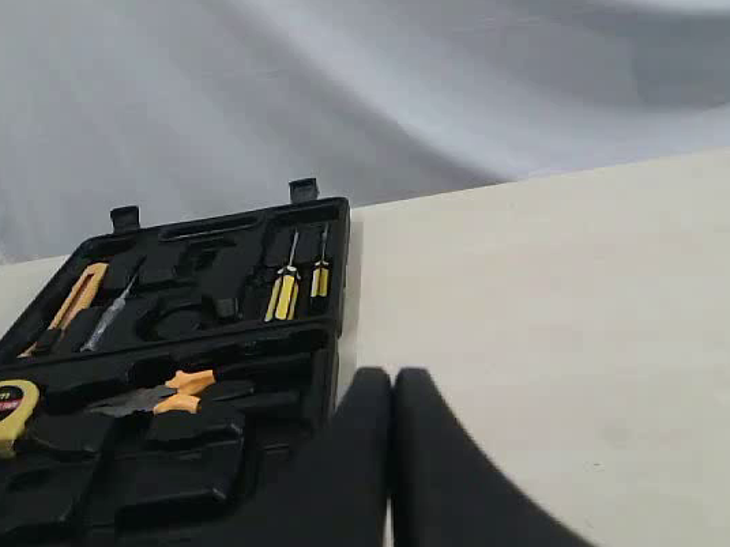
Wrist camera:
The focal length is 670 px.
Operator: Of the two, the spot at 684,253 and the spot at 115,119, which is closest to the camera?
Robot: the spot at 684,253
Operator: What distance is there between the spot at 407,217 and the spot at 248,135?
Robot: 36.7cm
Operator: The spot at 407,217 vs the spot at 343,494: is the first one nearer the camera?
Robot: no
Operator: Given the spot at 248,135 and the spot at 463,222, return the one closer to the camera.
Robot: the spot at 463,222
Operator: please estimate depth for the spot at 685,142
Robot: 87.6cm
